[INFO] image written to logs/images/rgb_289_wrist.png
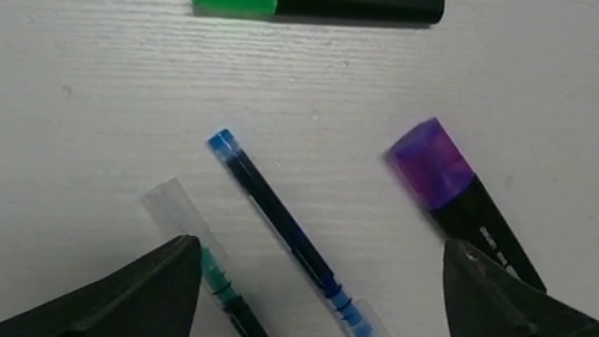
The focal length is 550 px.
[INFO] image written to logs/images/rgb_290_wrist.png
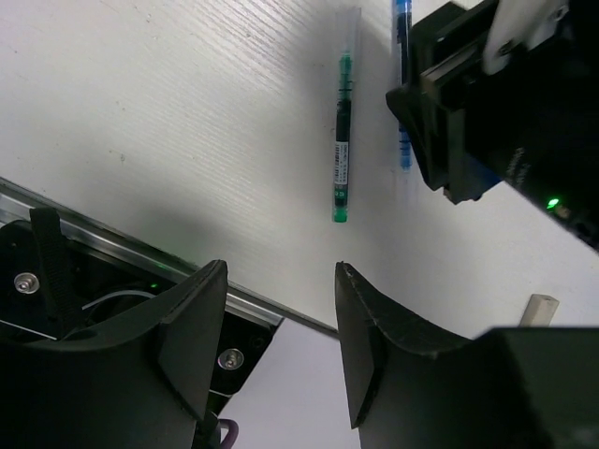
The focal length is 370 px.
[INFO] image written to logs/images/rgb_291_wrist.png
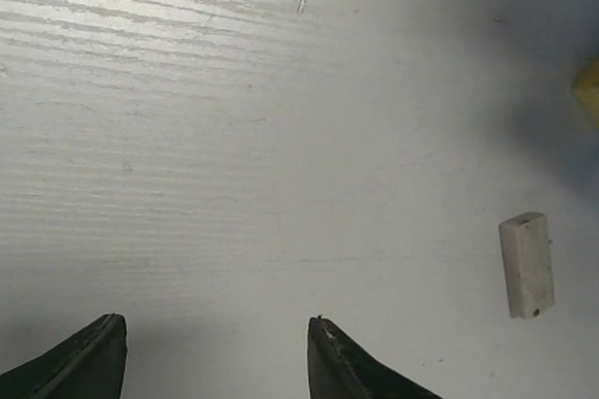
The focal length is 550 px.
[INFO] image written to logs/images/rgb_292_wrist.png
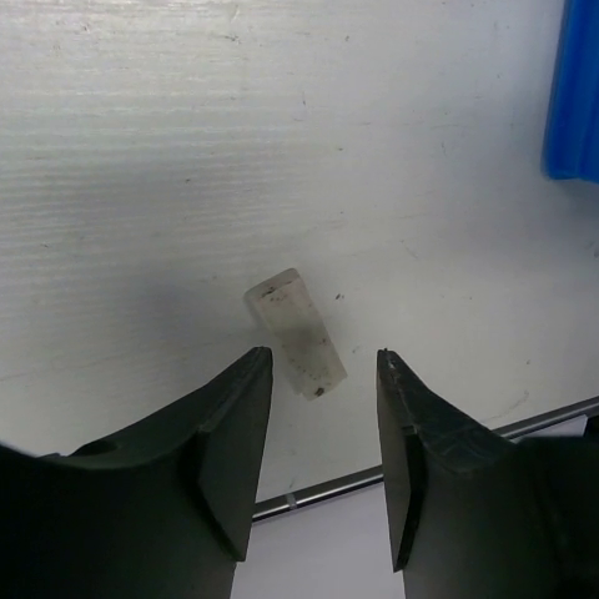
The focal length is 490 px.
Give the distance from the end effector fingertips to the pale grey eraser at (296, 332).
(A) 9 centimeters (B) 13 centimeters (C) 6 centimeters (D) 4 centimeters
(D)
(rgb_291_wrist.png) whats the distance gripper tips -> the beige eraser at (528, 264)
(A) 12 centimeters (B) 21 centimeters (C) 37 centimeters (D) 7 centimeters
(B)
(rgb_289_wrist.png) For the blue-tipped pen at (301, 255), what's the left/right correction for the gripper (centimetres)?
1 centimeter left.
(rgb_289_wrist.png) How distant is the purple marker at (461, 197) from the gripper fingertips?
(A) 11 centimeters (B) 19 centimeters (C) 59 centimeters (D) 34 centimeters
(A)
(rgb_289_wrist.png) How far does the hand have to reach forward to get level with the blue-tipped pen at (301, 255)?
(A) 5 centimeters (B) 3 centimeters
(A)
